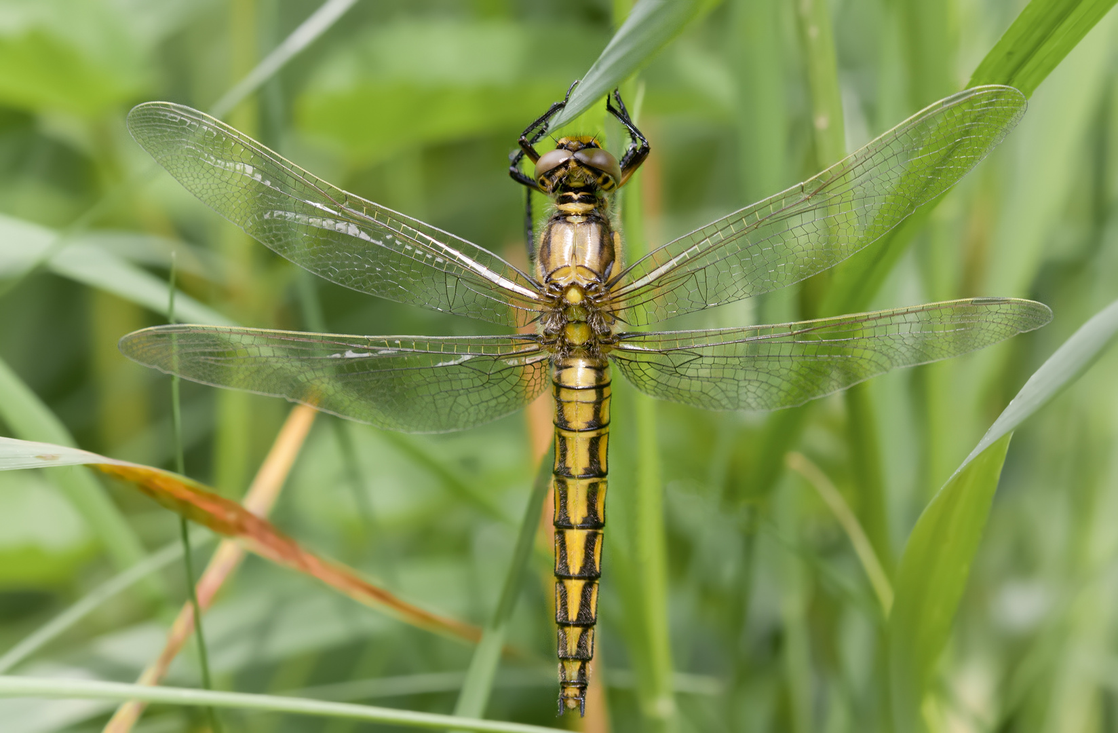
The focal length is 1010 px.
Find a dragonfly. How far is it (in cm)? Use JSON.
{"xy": [576, 301], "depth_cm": 9.5}
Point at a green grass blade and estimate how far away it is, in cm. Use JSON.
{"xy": [505, 602], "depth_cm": 8.0}
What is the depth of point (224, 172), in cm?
8.8
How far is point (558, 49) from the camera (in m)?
0.118
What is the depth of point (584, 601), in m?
0.091
